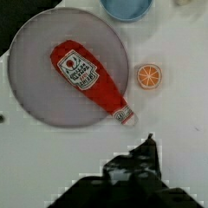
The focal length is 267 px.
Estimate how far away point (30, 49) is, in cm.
52.6
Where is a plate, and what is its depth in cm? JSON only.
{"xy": [36, 86], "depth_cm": 54.8}
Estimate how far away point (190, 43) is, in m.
0.555
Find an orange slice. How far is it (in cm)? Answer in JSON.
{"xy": [149, 76], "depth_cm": 54.8}
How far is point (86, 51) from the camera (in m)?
0.530
